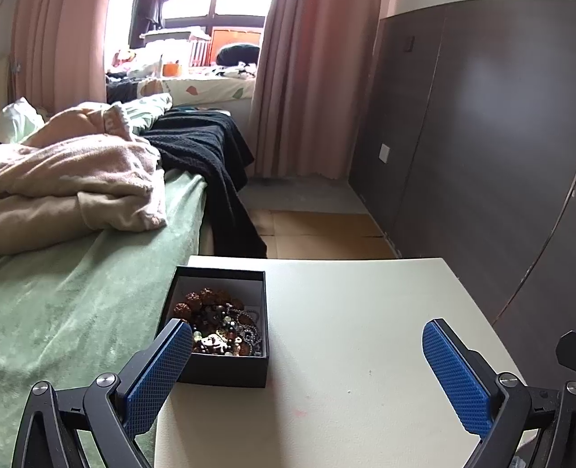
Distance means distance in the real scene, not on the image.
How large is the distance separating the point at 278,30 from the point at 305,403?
5.166 ft

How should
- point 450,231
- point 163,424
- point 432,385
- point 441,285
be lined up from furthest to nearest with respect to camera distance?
point 450,231
point 441,285
point 432,385
point 163,424

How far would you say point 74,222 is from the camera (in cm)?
35.9

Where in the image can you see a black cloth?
(213,152)

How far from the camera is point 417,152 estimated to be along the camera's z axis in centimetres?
104.3

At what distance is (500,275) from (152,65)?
8.045 feet

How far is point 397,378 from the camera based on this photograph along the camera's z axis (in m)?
0.25

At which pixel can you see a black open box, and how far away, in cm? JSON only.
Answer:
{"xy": [232, 369], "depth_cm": 21.3}

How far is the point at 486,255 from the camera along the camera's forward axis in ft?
2.19

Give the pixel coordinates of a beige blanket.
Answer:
[57,179]

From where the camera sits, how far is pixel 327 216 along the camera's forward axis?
1438 mm

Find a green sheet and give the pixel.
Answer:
(35, 310)

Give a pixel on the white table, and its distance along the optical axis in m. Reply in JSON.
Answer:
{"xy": [348, 376], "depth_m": 0.257}

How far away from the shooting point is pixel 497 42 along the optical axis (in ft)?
1.67

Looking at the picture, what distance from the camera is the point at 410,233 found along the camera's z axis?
1.10 metres

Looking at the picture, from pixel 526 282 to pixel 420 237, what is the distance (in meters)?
0.53

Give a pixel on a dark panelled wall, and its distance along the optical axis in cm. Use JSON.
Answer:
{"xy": [505, 152], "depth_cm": 58.3}

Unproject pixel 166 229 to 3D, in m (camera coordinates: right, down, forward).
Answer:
(-0.216, -0.009, 0.456)

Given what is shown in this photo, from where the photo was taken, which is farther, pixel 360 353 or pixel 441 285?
pixel 441 285

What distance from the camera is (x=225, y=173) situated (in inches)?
31.82

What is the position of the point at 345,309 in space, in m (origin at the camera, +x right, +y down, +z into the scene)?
(0.073, 0.097, 0.338)

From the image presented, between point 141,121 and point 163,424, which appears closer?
point 163,424

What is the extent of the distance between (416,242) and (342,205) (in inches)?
22.85
